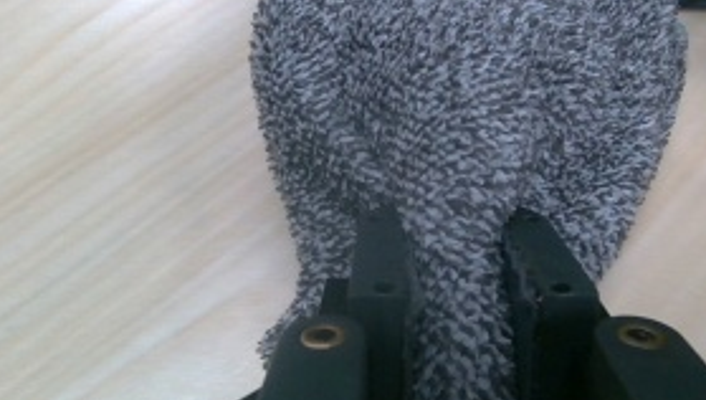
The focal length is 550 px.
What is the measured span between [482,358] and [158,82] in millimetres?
144

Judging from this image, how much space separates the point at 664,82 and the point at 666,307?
72 mm

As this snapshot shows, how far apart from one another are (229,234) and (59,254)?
47 mm

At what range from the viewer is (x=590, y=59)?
0.386 feet

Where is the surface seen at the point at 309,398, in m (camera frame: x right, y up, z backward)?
(-0.005, -0.022, -0.060)

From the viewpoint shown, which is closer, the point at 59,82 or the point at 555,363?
the point at 555,363

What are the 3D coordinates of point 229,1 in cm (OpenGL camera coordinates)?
(-4.3, 6.9, -19.7)

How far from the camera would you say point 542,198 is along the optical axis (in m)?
0.102

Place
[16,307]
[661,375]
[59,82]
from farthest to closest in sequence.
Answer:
1. [59,82]
2. [16,307]
3. [661,375]

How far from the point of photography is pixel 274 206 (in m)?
0.166

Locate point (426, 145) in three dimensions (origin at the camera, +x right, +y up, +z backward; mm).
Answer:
(14, 10, -102)

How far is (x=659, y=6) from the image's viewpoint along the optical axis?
0.411 feet

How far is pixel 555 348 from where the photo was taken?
0.072 meters

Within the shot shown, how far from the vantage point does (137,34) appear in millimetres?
191

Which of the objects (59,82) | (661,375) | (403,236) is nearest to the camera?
(661,375)

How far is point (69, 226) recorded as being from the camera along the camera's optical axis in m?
0.163

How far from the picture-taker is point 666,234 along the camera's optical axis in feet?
0.534

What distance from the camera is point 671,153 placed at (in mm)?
174

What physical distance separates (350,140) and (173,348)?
8.1 cm

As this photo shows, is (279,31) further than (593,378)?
Yes

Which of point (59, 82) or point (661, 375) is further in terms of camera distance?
point (59, 82)

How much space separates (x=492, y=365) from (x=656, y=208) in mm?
114

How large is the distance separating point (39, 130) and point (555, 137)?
0.152m
